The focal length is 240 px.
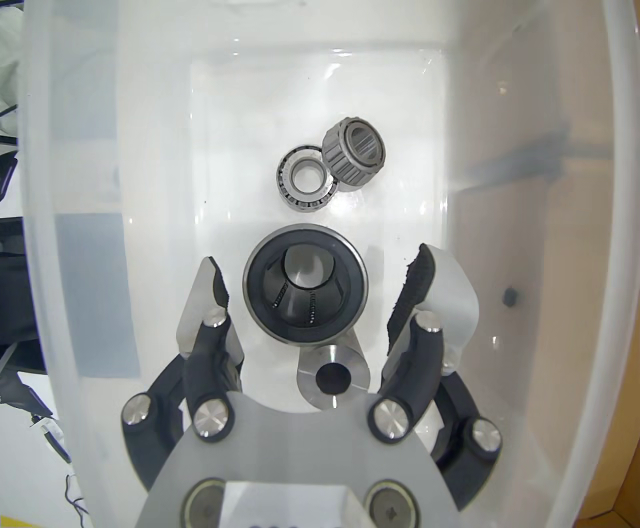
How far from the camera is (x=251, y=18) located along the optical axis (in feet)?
0.48

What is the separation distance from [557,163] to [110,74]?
0.26m

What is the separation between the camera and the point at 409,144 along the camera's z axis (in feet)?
0.50

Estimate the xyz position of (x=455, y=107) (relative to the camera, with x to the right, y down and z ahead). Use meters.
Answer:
(0.090, -0.092, 0.143)

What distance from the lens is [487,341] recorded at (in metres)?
0.12

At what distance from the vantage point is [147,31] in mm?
149

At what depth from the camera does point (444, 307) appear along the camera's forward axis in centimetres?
8.2

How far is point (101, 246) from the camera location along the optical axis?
6.56 inches

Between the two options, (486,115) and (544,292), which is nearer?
(544,292)

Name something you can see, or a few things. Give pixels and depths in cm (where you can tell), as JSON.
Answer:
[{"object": "flat bearing", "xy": [305, 180], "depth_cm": 14.9}, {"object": "big round sleeve", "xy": [300, 304]}, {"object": "tilted bearing", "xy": [353, 151], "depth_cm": 12.8}, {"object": "silver cylinder", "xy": [305, 373], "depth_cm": 12.0}]

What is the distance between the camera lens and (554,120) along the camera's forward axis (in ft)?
0.27

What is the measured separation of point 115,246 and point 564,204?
0.25 m

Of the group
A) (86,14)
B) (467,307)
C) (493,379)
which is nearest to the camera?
(467,307)

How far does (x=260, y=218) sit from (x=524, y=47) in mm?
160

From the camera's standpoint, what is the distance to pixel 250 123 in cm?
15.4

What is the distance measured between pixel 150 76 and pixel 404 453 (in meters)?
0.23

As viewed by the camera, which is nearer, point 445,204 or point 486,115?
point 486,115

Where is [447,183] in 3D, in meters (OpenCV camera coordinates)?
(0.088, -0.046, 0.152)
